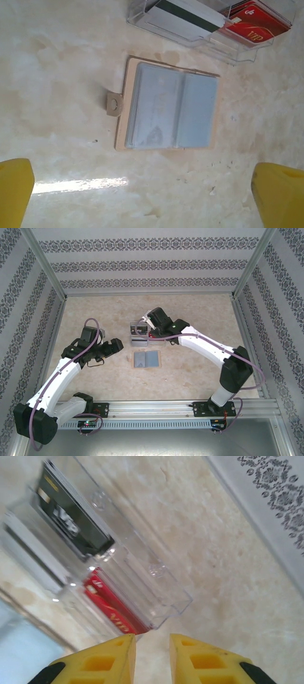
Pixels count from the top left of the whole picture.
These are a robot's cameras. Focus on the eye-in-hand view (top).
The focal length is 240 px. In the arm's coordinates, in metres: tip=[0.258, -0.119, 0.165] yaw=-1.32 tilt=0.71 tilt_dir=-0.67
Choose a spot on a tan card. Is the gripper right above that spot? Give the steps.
Tan card: at (123, 120)
Spot straight below the gripper: (50, 116)
Offset right in the image ≈ 0.076 m
Offset up in the image ≈ -0.011 m
Image right, in the arm's axes = (cos(yaw), sin(yaw)) = (cos(-1.32), sin(-1.32)) = (0.248, -0.969)
Image up, in the arm's axes = (-sin(yaw), cos(yaw)) = (0.969, 0.248)
Move = offset right × image right + offset up × image up = 0.076 × (0.248, -0.969) + (-0.011) × (0.969, 0.248) = (0.008, -0.076) m
Goal = tip + move = (0.258, -0.119) + (0.008, -0.076) = (0.266, -0.195) m
Distance to move = √(0.008² + (-0.076)²) = 0.076 m
Lined up (within 0.02 m)? 0.076 ≥ 0.02, so no
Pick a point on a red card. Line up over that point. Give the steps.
Red card: at (255, 28)
Spot straight below the gripper: (50, 116)
Offset right in the image ≈ 0.234 m
Offset up in the image ≈ 0.099 m
Image right, in the arm's axes = (cos(yaw), sin(yaw)) = (cos(-1.32), sin(-1.32)) = (0.248, -0.969)
Image up, in the arm's axes = (-sin(yaw), cos(yaw)) = (0.969, 0.248)
Move = offset right × image right + offset up × image up = 0.234 × (0.248, -0.969) + 0.099 × (0.969, 0.248) = (0.154, -0.202) m
Goal = tip + move = (0.258, -0.119) + (0.154, -0.202) = (0.412, -0.321) m
Distance to move = √(0.154² + (-0.202)²) = 0.254 m
Already lined up (within 0.02 m)? 0.254 ≥ 0.02, so no
